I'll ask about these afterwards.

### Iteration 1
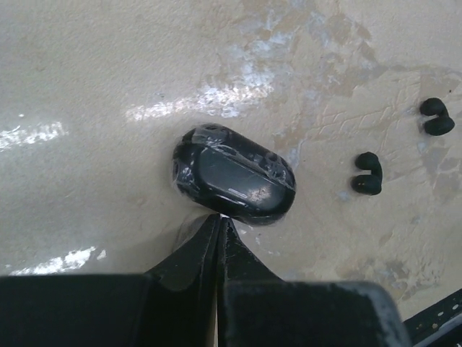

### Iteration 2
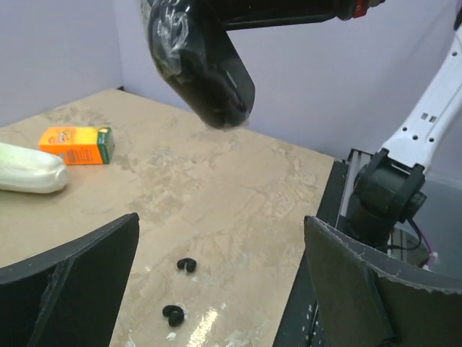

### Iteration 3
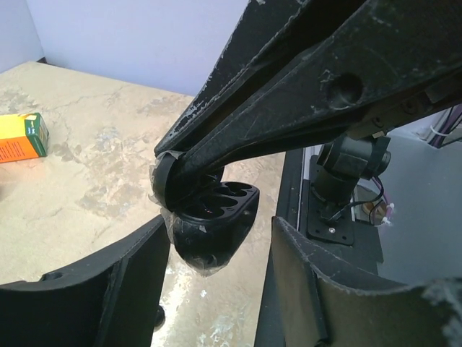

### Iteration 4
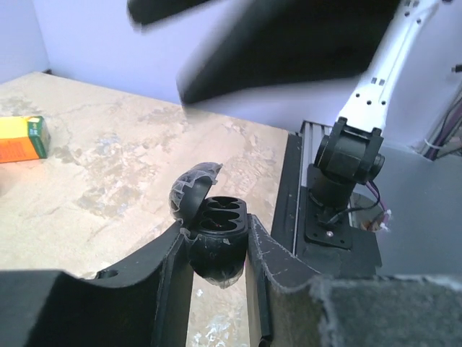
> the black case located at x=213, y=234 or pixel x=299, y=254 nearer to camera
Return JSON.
{"estimate": "black case located at x=213, y=234"}
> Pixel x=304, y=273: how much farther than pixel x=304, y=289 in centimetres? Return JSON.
{"estimate_cm": 4.0}
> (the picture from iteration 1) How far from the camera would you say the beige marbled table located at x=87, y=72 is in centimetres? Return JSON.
{"estimate_cm": 13.1}
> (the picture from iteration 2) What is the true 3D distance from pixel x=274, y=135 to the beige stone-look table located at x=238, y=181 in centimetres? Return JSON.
{"estimate_cm": 25.9}
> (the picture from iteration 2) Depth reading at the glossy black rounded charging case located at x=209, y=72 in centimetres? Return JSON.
{"estimate_cm": 10.6}
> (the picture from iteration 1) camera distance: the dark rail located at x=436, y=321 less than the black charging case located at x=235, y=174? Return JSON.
{"estimate": false}
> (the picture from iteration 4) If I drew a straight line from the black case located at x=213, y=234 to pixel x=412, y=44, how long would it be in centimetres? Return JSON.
{"estimate_cm": 39.1}
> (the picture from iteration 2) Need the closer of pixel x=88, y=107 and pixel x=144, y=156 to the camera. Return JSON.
{"estimate": "pixel x=144, y=156"}
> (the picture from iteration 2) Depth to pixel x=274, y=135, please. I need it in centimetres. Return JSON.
{"estimate_cm": 76.8}
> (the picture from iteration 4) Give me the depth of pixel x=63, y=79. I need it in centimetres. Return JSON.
{"estimate_cm": 74.0}
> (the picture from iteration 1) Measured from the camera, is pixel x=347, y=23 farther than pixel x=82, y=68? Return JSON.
{"estimate": true}
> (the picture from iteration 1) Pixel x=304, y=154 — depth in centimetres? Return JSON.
{"estimate_cm": 17.0}
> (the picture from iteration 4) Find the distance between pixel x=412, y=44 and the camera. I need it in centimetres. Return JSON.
{"estimate_cm": 35.9}
